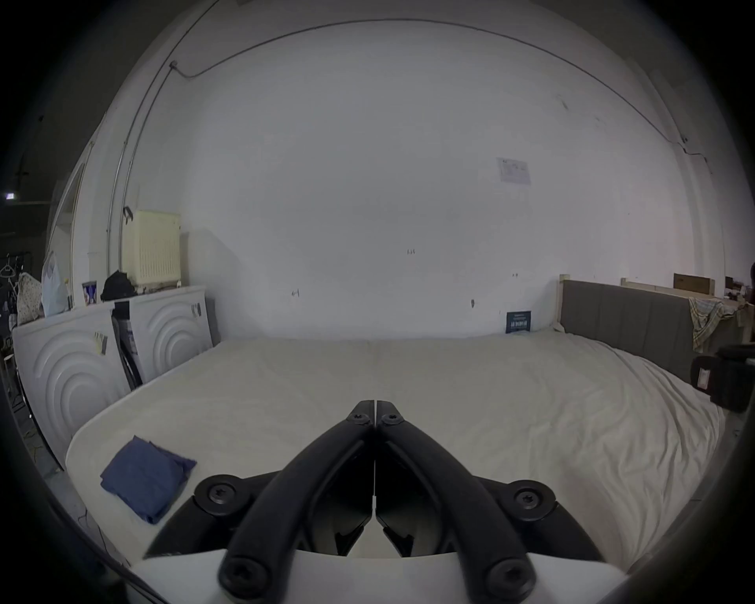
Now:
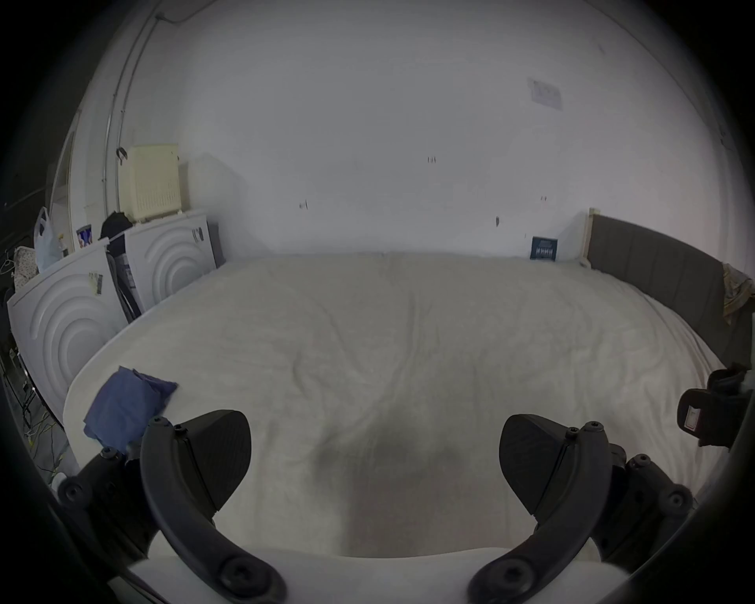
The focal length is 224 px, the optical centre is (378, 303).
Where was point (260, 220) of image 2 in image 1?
[254, 302]
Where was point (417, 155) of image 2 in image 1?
[397, 247]
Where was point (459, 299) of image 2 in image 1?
[433, 389]
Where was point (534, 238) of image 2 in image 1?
[509, 313]
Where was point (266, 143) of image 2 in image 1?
[262, 229]
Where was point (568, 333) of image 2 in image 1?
[530, 410]
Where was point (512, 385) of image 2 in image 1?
[472, 464]
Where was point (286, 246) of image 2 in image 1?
[279, 329]
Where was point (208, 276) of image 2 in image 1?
[206, 354]
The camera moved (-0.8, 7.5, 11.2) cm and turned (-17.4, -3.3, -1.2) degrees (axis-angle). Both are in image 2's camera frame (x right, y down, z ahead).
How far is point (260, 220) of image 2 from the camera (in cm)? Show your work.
Match in image 1: (254, 302)
Lens distortion: too large to triangulate
Depth by eye: about 110.1 cm
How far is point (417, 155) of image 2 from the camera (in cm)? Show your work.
Match in image 1: (397, 247)
Lens distortion: too large to triangulate
Depth by eye: about 89.0 cm
